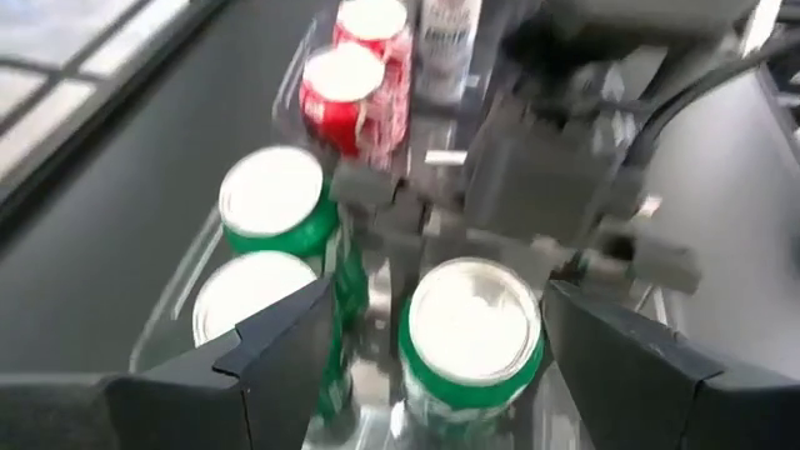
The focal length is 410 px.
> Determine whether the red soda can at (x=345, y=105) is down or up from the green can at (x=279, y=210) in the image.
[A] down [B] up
[B] up
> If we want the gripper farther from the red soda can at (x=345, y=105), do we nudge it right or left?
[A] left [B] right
[B] right
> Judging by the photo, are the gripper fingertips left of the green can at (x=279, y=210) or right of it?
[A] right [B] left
[A] right
